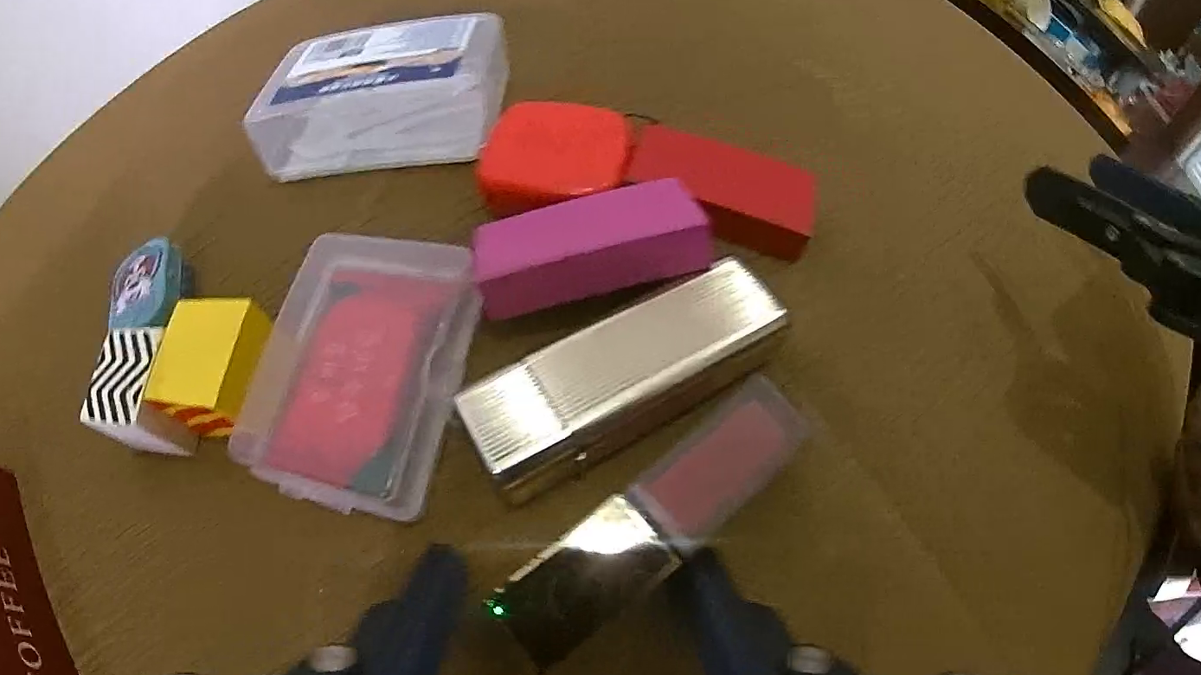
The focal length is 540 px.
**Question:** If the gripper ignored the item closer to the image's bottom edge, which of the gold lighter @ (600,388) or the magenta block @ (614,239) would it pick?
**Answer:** the magenta block

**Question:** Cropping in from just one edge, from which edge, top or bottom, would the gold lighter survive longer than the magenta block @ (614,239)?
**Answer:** top

